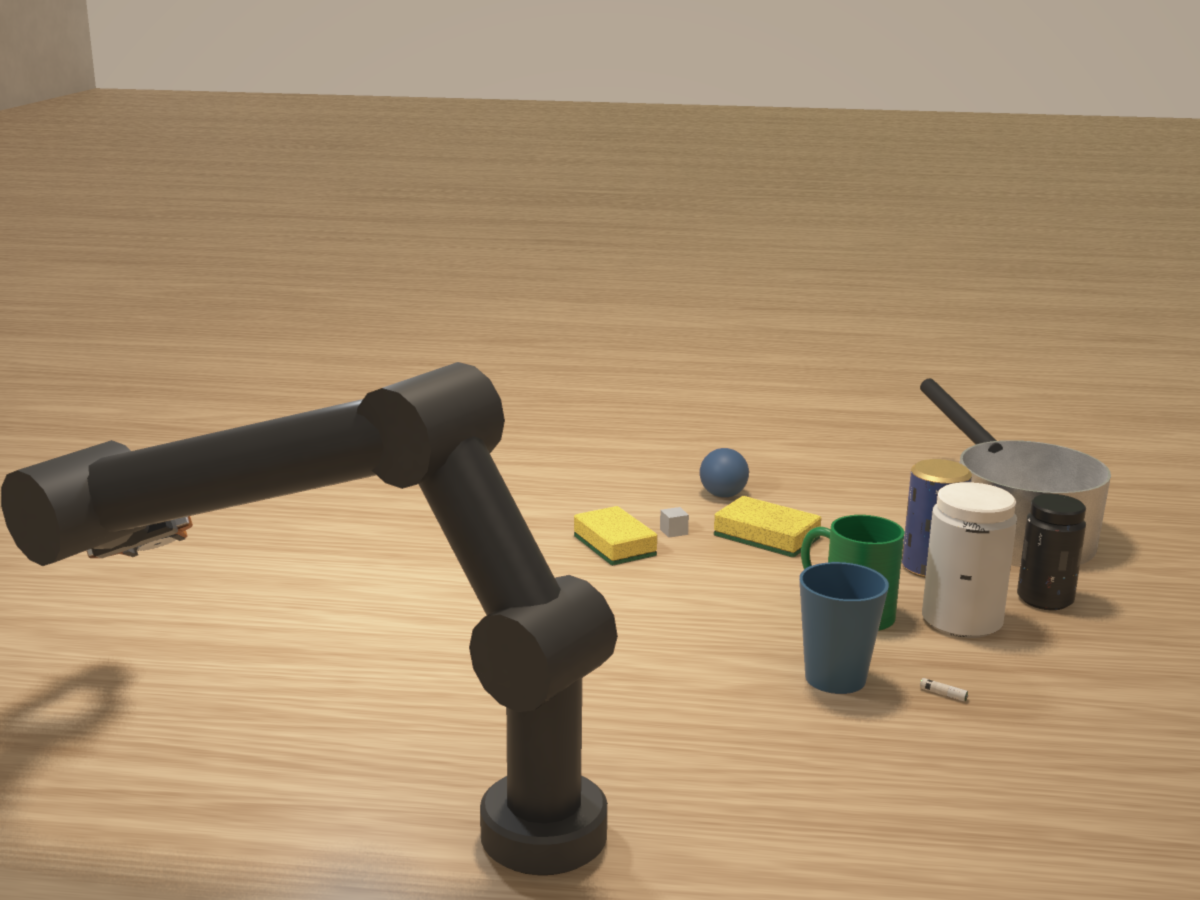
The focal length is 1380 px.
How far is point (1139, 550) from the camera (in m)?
1.624
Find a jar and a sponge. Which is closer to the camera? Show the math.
Jar: at (969, 559), depth ≈ 137.9 cm
Sponge: at (765, 525), depth ≈ 160.4 cm
Depths: 137.9 < 160.4
Closer: jar
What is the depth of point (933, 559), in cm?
141.1
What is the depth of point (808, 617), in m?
1.291
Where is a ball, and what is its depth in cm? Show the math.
Pixel: (724, 472)
Edge pixels: (707, 455), (741, 490)
Size in the image = sqrt((741 - 707)^2 + (490 - 455)^2) = 49 px
Real size ≈ 6.1 cm
Depth = focal length * real size / size in the image = 1380 * 6.1 / 49 = 171.8 cm
